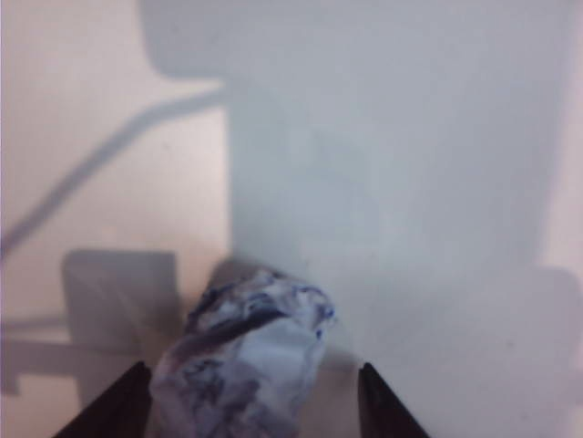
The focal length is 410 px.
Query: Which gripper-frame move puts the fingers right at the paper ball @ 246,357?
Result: 0.001 metres left, 0.013 metres up, 0.005 metres back.
